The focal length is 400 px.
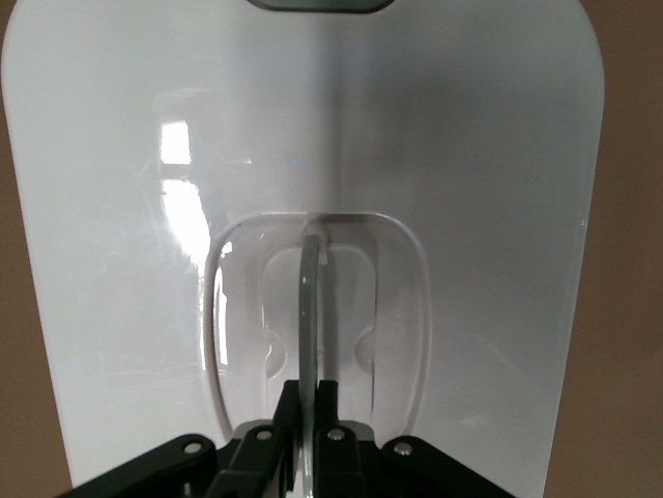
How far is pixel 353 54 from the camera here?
184mm

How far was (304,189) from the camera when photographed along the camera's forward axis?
20.0 centimetres

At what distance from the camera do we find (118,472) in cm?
9.9

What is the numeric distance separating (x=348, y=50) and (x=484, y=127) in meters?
0.075

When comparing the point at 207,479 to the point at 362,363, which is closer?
the point at 207,479

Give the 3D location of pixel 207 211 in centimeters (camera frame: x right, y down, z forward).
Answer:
(-6.4, -2.1, 20.1)

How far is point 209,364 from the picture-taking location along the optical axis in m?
0.220

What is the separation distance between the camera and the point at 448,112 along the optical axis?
19.4 centimetres

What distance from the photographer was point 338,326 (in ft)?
0.710

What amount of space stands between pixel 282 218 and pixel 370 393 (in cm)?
11.1

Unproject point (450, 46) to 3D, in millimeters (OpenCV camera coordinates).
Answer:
(54, -97, 186)

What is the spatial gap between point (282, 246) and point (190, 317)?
0.064 meters

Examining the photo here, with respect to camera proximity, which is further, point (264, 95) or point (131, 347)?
point (131, 347)

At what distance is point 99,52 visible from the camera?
181 mm

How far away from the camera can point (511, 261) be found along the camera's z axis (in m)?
0.216

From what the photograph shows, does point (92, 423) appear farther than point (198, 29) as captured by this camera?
Yes

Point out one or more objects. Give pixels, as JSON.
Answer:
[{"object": "clear handle", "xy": [310, 311]}]

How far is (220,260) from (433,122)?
0.127 meters
